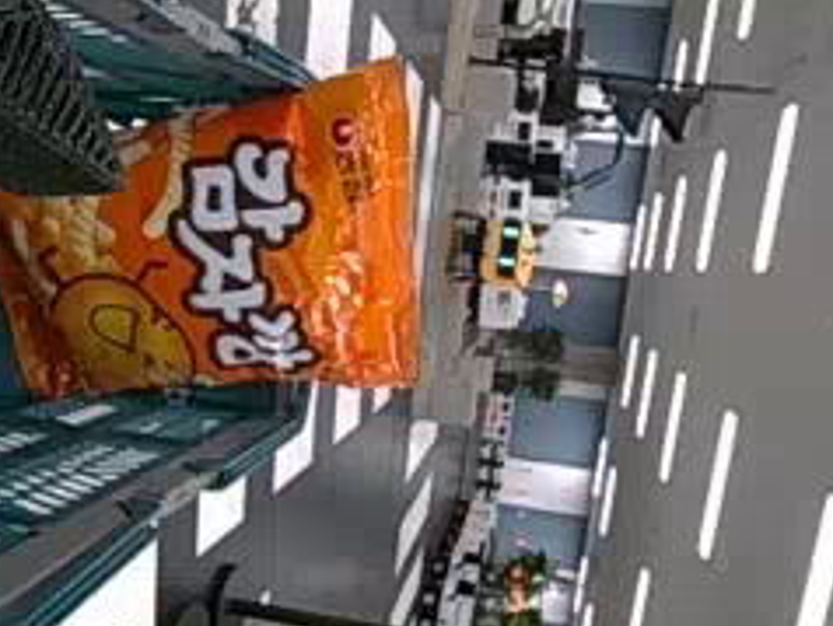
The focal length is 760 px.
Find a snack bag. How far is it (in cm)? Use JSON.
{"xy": [211, 278], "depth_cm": 37.9}
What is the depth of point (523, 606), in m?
10.447
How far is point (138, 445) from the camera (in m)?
0.387
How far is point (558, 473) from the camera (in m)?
12.634
